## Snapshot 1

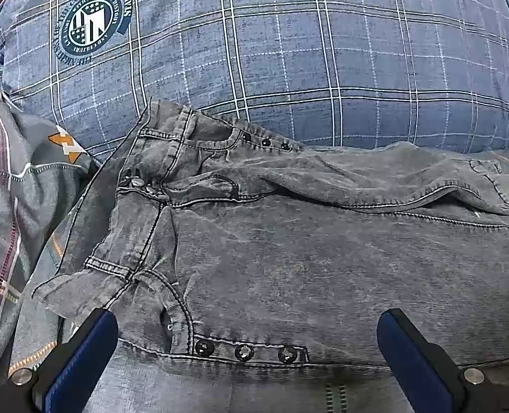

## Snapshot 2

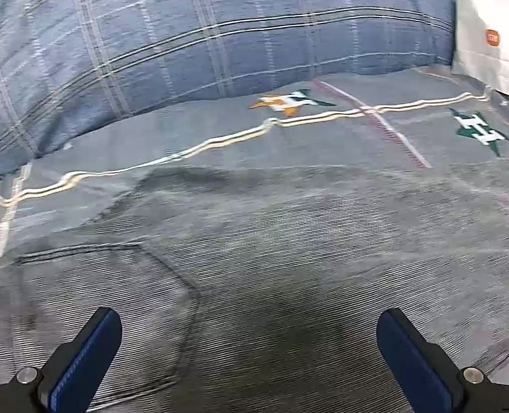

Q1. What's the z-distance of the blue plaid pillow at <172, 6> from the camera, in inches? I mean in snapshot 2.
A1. approximately 13.5 inches

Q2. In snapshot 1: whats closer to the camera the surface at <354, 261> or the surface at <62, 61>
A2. the surface at <354, 261>

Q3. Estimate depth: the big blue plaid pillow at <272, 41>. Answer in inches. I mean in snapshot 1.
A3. approximately 17.6 inches

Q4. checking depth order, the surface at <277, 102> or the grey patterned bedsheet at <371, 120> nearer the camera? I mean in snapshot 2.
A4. the grey patterned bedsheet at <371, 120>

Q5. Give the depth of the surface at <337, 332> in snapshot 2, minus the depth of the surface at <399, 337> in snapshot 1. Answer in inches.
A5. 2.6 inches

